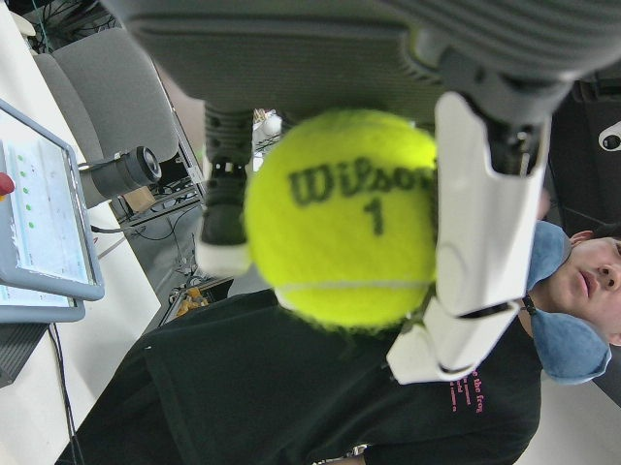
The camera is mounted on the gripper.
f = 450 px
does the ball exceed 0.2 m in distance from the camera nope
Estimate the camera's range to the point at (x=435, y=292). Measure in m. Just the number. 0.098
